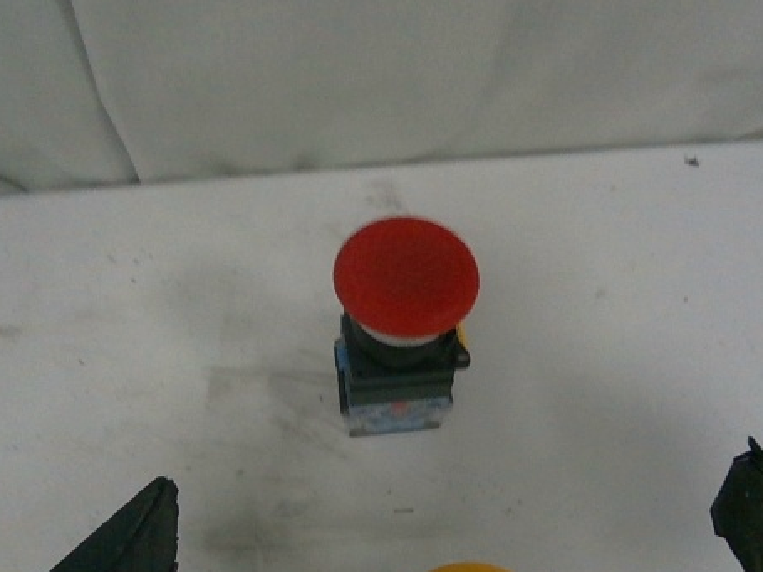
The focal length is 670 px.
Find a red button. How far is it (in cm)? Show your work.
Location: (406, 275)
Edge pixels: (334, 277), (478, 277)
Span in pixels = 478 − 334 = 144 px
True span ≈ 3.7 cm
Distance = focal length × true span ÷ span in pixels = 670 × 3.7 ÷ 144 = 17.2 cm
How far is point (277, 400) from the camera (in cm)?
23.3
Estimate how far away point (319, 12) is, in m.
0.207
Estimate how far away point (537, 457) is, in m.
0.227
